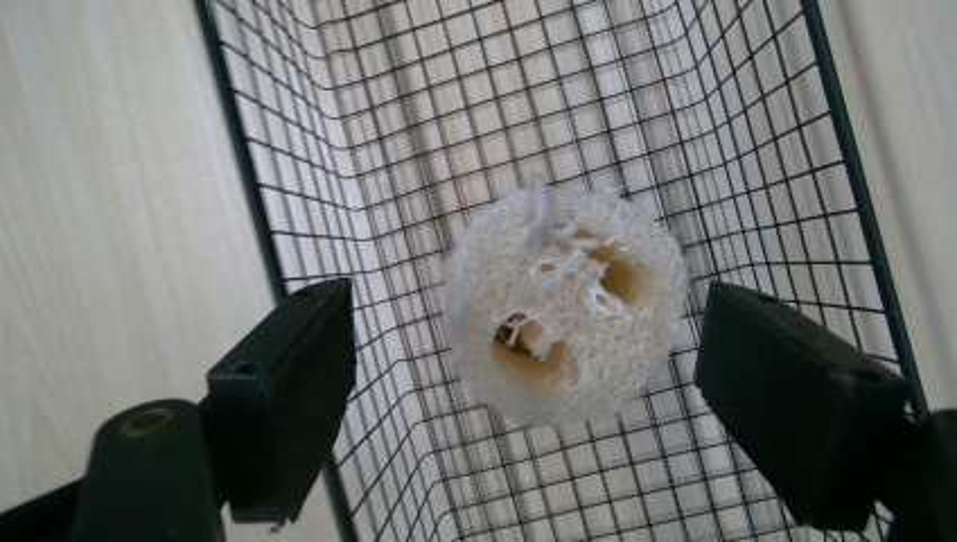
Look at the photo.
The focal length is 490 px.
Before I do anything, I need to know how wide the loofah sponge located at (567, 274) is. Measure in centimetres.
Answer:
approximately 5.2 centimetres
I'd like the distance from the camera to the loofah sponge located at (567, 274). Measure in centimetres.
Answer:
approximately 11.6 centimetres
